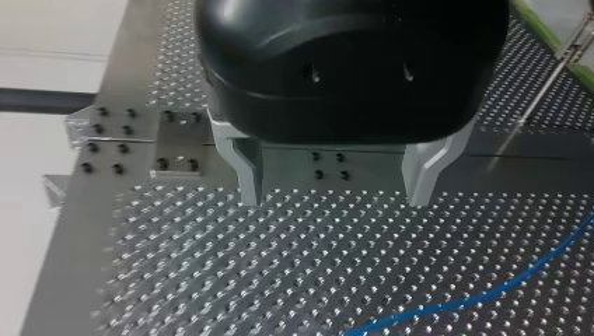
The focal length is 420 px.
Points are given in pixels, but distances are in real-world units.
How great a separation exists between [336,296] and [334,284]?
1.1cm

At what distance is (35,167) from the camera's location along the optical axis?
46.6 cm

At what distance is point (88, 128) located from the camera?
1.528 feet

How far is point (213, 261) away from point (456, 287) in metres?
0.231

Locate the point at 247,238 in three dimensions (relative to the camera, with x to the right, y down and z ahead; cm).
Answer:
(-5.2, 5.5, 40.6)

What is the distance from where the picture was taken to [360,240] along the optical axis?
42.9 cm

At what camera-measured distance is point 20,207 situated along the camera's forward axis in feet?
1.367

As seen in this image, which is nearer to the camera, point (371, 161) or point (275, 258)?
point (275, 258)

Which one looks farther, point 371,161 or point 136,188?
point 371,161

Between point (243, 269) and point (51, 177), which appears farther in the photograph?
point (51, 177)

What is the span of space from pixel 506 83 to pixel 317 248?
1.634 ft

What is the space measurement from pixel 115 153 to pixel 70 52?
261 millimetres

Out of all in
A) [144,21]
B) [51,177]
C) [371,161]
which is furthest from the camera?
[144,21]

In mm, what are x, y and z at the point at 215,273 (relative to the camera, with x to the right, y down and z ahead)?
(-76, 81, 375)

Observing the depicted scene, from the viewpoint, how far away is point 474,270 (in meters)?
0.427

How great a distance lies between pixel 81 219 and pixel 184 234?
0.301 feet

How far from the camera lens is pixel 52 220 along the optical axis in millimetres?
419

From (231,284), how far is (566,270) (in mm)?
348

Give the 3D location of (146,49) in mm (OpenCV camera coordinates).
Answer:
(-215, -182, 592)

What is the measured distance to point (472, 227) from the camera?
470 mm

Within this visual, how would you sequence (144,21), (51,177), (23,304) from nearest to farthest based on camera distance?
(23,304), (51,177), (144,21)

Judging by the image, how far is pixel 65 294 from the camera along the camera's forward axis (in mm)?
338

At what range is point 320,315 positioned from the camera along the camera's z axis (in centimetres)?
36.4
